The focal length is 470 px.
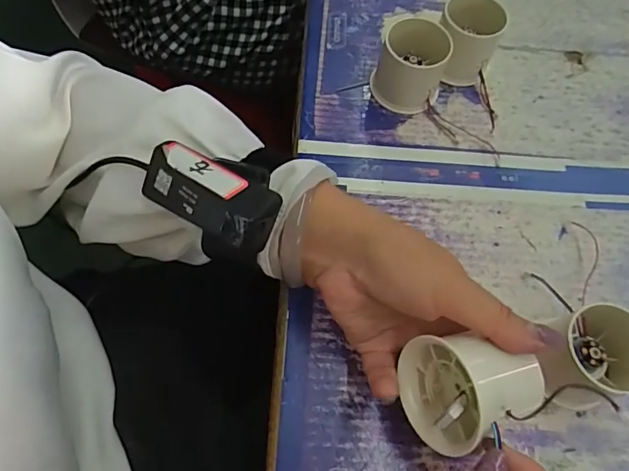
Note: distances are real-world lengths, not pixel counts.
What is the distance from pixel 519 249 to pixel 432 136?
0.363 feet

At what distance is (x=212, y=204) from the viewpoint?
217 millimetres

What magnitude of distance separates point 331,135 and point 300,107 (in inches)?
1.46

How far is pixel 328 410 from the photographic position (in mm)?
283

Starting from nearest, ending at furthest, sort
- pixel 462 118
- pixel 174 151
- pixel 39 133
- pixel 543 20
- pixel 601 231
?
pixel 174 151 < pixel 39 133 < pixel 601 231 < pixel 462 118 < pixel 543 20

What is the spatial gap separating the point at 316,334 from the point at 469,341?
0.103 meters

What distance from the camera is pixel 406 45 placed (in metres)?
0.363

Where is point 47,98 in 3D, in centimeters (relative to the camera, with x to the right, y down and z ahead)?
(-15.5, -8.0, 27.2)

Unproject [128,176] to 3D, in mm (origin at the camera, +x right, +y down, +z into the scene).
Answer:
(-100, -32, 251)

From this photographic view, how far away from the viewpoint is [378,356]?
264 millimetres

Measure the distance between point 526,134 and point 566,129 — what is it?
3.5 cm

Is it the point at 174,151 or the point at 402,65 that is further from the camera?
the point at 402,65

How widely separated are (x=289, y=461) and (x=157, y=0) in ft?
1.784

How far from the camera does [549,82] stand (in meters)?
0.403

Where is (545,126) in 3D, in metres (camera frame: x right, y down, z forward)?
(0.190, -0.090, 0.382)

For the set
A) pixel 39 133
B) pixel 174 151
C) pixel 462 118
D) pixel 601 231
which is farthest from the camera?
pixel 462 118

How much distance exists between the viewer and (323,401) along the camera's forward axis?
0.934ft

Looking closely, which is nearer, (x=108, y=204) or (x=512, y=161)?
(x=108, y=204)

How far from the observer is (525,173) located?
361 mm

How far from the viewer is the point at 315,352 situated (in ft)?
0.973

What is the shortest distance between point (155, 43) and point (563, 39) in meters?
0.464

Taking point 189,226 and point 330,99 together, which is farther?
point 330,99

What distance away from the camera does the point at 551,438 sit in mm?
281
